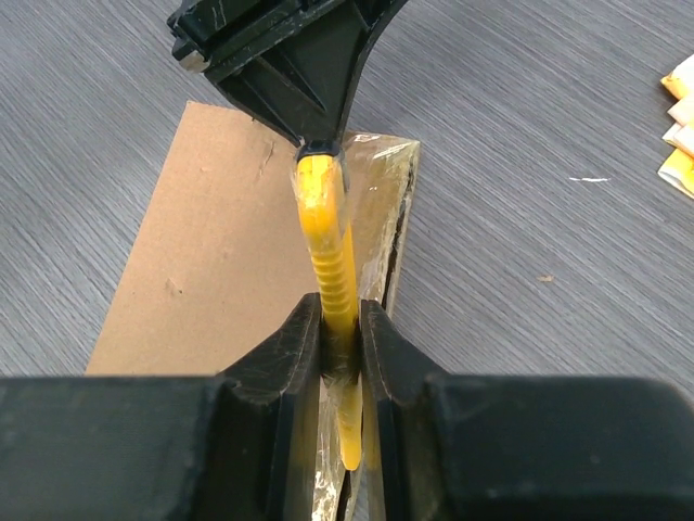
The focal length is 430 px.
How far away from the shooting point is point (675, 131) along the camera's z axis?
0.247 meters

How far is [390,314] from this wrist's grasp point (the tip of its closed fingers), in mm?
82

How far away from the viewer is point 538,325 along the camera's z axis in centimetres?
22.4

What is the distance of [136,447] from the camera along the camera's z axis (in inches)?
1.21

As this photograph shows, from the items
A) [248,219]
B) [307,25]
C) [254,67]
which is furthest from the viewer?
[248,219]

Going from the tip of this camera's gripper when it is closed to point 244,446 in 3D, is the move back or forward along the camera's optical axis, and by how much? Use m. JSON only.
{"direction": "back", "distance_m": 0.101}

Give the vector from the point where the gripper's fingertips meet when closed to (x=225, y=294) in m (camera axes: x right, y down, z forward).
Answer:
(-0.059, -0.001, 0.062)

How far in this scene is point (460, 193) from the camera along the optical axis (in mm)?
247

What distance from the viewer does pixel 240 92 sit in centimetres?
17.4

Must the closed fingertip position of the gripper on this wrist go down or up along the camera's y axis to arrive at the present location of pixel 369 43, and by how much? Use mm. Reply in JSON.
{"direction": "up", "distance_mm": 100}

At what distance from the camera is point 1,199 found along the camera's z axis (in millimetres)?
262

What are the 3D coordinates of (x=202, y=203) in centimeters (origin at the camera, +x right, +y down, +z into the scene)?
(-7.8, -3.0, 22.7)

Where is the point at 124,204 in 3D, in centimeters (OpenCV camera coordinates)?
(-13.7, -3.4, 25.7)

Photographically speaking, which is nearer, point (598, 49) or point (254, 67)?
point (254, 67)

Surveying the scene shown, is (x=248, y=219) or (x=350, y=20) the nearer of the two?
(x=350, y=20)

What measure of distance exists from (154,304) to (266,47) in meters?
0.136

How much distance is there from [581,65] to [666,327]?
0.166 meters

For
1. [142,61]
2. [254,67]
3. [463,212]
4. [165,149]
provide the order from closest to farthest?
[254,67]
[463,212]
[165,149]
[142,61]

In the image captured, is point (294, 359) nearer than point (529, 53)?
Yes

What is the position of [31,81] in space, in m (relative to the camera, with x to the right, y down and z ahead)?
(-0.216, -0.121, 0.286)

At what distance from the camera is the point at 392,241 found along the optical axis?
226 millimetres

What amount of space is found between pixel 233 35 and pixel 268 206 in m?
0.090

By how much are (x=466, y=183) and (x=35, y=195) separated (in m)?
0.265

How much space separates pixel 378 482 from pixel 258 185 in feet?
0.602

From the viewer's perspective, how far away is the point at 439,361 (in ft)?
0.725

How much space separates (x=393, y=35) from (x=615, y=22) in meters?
0.145

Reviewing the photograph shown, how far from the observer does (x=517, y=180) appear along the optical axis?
0.812 feet
